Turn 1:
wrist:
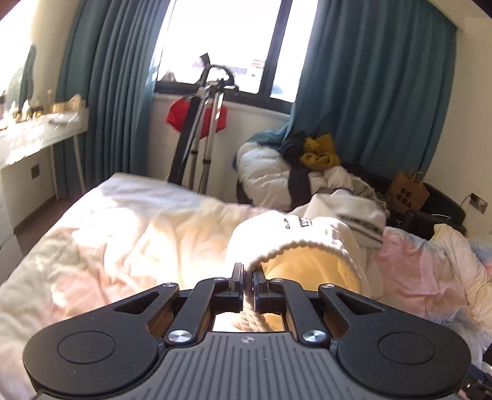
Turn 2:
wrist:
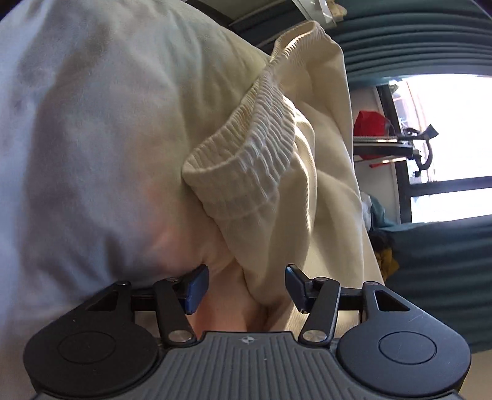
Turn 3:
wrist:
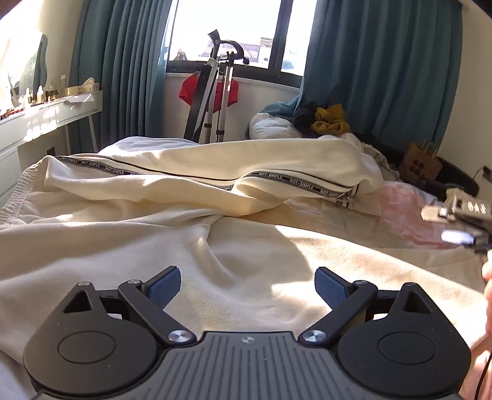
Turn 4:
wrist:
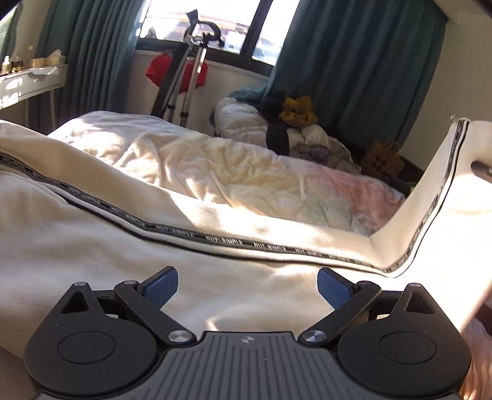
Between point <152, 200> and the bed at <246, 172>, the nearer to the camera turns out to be point <152, 200>.
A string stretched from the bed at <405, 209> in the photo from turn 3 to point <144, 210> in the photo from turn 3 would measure 63.6 cm.
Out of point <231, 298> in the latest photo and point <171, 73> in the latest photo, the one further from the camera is point <171, 73> in the latest photo.
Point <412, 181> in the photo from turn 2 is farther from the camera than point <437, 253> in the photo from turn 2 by 21.0 cm.
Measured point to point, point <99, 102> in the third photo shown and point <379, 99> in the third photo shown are 206.5 cm apart.
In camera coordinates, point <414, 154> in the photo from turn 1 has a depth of 153.3 cm.
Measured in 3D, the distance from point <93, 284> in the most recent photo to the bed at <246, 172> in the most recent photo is 40.6 cm.
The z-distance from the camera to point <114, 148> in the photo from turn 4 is 35.7 cm.
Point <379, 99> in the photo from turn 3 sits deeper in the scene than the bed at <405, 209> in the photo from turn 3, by 82.6 cm.
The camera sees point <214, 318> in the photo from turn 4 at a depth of 18.1 cm.
